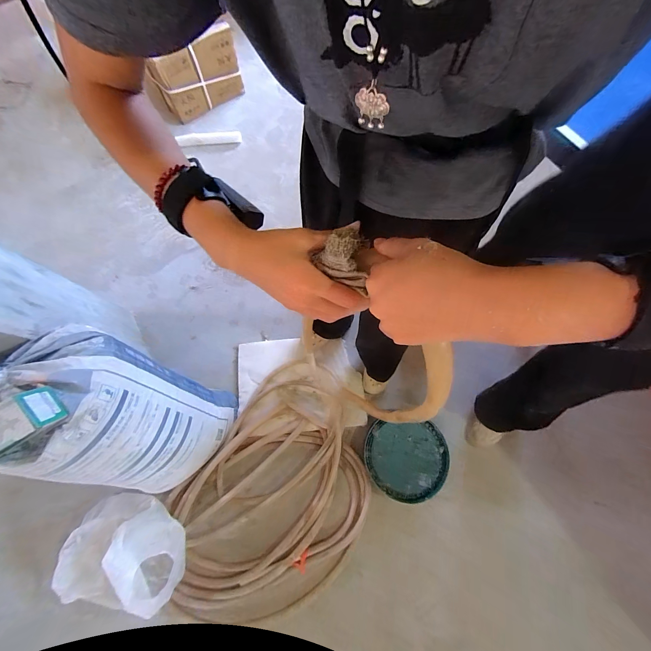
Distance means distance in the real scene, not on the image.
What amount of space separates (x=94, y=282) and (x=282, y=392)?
3.071 ft

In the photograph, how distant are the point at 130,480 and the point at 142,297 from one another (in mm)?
732

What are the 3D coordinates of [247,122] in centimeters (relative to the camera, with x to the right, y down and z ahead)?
(-40.5, -105.2, 150.4)

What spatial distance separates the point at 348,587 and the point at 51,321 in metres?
1.219

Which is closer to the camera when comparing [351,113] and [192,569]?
[351,113]

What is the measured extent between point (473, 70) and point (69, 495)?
63.15 inches

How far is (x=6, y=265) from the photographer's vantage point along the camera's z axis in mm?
746

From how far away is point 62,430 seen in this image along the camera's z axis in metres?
0.602

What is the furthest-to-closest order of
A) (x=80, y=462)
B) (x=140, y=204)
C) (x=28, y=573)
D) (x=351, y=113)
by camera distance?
(x=140, y=204) → (x=28, y=573) → (x=80, y=462) → (x=351, y=113)

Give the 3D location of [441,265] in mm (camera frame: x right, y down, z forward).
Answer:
(74, -39, 186)

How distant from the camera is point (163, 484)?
0.880 m

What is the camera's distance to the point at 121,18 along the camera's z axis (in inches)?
7.77

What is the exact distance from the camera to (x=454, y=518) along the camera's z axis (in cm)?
102.7

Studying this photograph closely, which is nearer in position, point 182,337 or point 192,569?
point 192,569

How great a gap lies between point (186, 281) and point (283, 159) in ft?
2.622

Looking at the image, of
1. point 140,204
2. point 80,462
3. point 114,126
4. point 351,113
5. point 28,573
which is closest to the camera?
point 351,113

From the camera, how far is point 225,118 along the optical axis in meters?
1.494

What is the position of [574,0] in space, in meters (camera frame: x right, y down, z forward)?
(0.117, -0.153, 0.137)

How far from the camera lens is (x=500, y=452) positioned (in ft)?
3.652

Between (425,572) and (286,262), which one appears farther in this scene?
(425,572)

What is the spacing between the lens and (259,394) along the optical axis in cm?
113.2

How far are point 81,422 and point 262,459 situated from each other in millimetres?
596

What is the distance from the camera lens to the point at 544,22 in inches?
5.81
